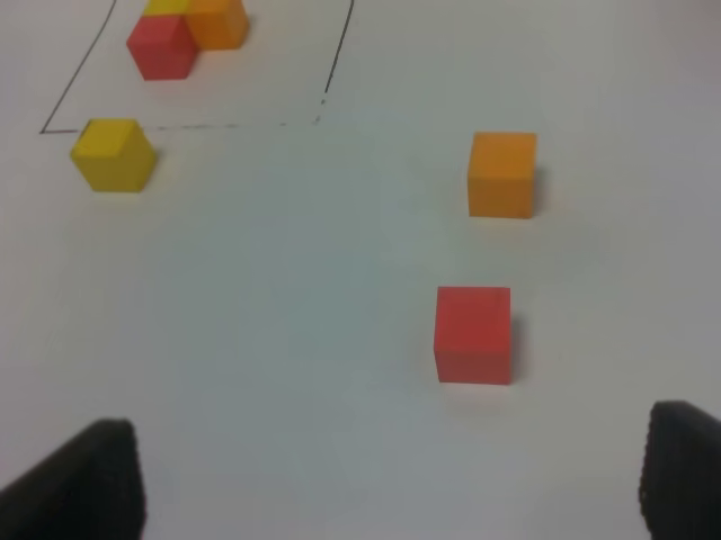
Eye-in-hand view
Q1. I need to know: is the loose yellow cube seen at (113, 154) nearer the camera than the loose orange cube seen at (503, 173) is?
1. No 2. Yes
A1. 1.

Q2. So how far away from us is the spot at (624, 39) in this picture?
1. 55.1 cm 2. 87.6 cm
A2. 1.

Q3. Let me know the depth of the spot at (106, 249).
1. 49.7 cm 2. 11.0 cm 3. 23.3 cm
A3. 1.

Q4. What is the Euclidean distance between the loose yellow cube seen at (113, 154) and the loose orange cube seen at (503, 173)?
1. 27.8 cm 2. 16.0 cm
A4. 1.

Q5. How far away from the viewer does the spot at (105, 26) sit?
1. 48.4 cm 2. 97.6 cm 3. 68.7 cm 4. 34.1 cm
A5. 3.

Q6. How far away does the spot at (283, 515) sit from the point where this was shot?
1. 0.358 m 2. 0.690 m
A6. 1.

